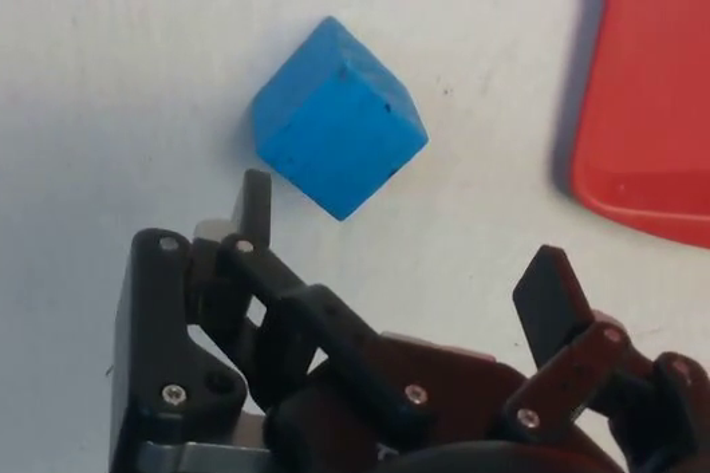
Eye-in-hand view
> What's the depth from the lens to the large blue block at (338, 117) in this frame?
31.7 cm
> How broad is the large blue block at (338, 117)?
6.9 cm
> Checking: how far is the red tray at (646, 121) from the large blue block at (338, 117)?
15.4 cm
